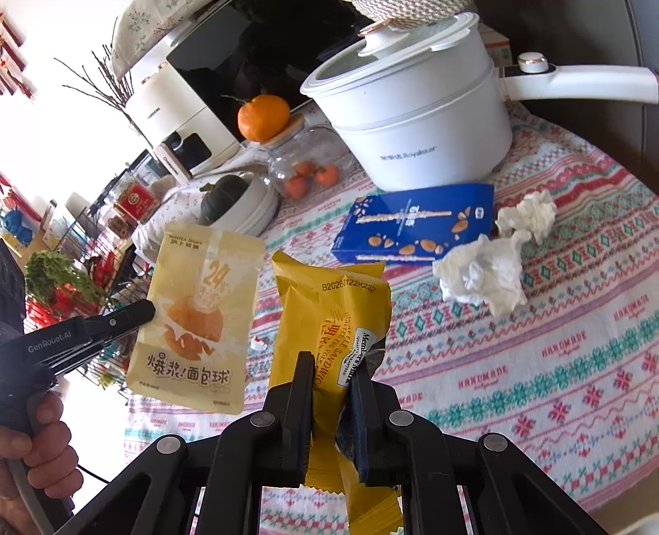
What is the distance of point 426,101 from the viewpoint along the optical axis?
0.807 ft

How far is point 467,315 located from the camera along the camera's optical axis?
246 millimetres

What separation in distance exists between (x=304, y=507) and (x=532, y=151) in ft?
1.502

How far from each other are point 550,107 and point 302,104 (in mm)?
463

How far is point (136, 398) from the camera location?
0.439 meters

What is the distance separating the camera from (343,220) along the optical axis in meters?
0.428

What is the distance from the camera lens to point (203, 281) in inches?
9.37

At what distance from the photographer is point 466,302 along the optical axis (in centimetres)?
24.6

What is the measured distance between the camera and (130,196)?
0.713 metres

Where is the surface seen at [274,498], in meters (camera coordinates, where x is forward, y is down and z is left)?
(0.224, 0.205, 0.051)

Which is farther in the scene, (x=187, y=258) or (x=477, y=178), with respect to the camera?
(x=477, y=178)

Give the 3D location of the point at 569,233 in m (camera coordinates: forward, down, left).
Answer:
(0.222, -0.040, -0.224)

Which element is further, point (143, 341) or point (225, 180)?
point (225, 180)

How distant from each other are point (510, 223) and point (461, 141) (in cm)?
10.4

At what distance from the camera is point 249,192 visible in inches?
19.67

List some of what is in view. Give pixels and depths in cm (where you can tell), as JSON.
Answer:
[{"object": "deeper yellow sandwich wrapper", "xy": [334, 313], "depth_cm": 9.7}, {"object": "pouch", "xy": [198, 313]}, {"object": "blue snack box", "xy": [416, 224], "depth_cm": 30.9}]

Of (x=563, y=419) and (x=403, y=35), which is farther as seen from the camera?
(x=403, y=35)

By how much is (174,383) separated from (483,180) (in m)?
0.380
